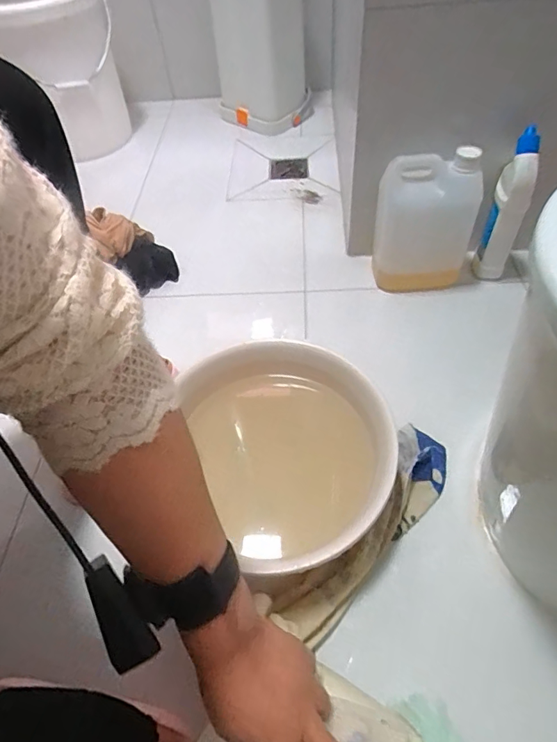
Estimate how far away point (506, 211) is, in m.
0.72
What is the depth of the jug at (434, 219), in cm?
76.9
